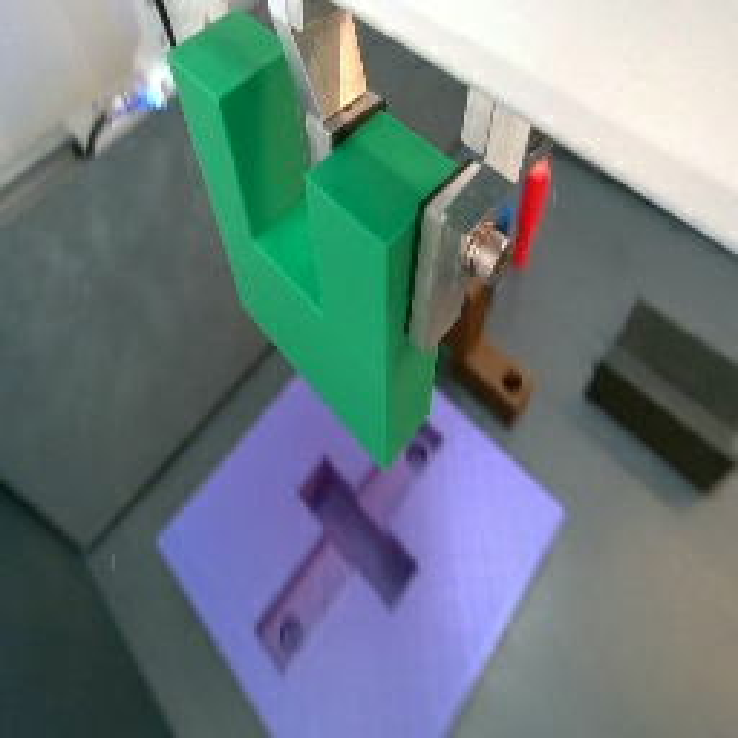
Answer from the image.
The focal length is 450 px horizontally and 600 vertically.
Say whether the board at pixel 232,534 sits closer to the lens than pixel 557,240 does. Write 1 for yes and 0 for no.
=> 1
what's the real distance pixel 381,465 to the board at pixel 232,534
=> 202 mm.
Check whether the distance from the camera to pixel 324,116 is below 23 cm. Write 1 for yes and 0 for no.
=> 1
